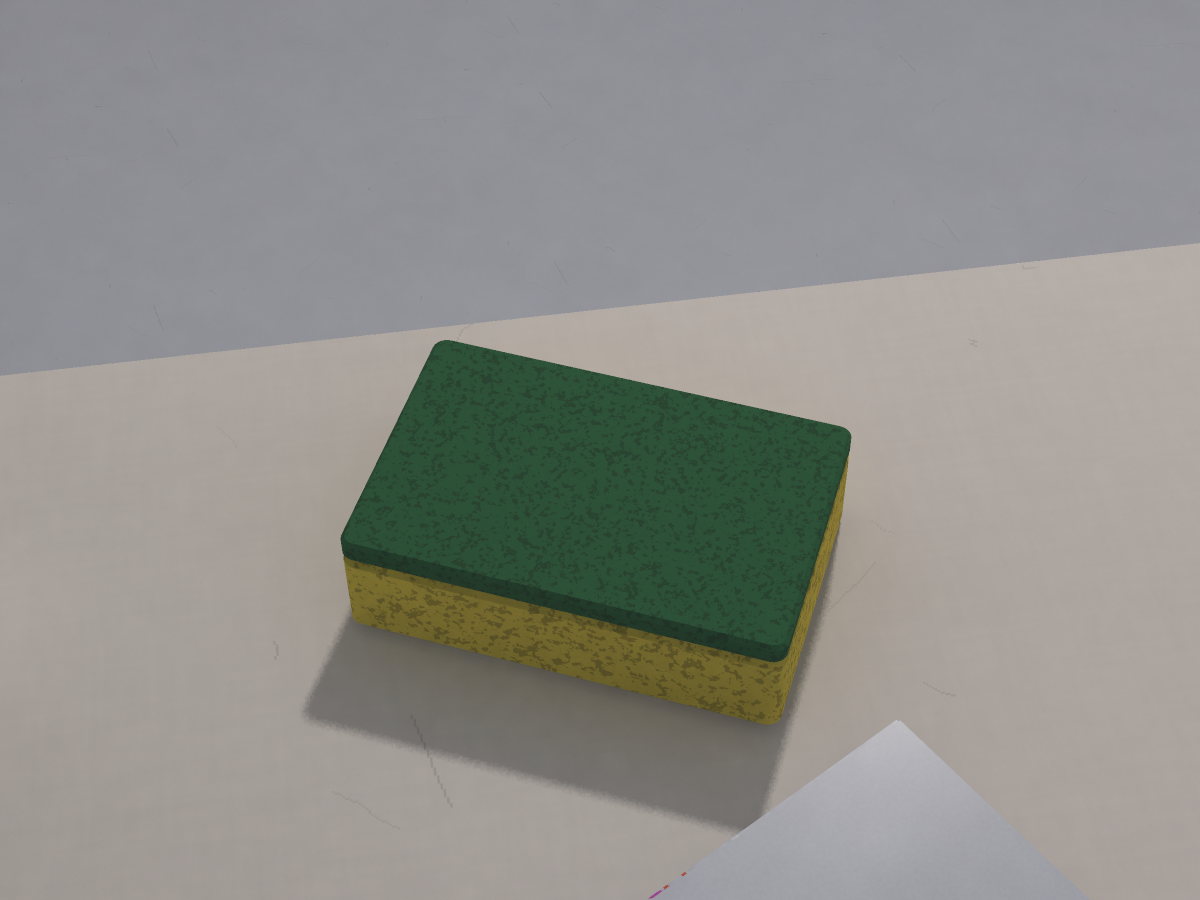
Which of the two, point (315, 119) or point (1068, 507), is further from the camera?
point (315, 119)
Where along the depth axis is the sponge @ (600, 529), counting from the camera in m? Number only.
0.496
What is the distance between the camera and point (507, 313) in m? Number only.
1.520
